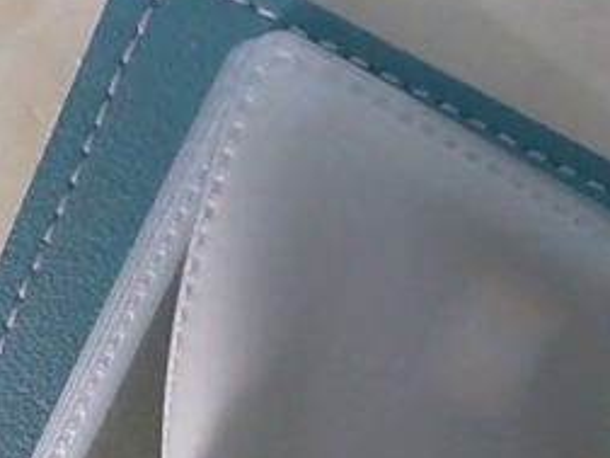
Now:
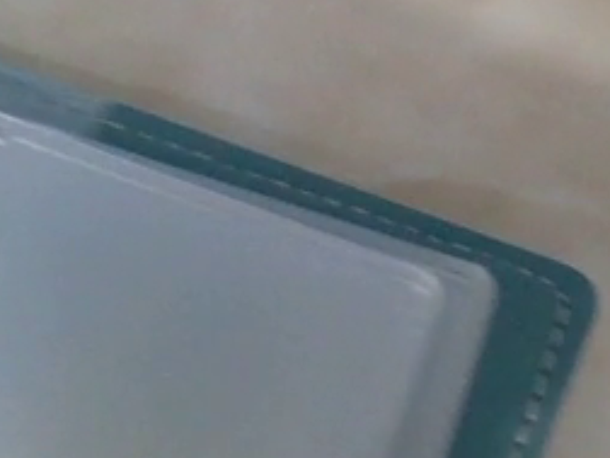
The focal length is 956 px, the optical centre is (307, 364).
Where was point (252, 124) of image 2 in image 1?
out of view
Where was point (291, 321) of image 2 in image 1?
out of view
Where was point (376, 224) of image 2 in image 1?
out of view
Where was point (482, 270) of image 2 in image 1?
out of view
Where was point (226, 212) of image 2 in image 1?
out of view
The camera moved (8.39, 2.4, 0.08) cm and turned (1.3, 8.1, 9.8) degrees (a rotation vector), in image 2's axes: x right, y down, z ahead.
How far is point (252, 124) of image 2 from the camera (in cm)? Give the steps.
Same point in image 1: out of view, so can't triangulate
Depth ≈ 10.5 cm
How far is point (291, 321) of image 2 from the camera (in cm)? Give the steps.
Same point in image 1: out of view, so can't triangulate
Depth ≈ 10.8 cm
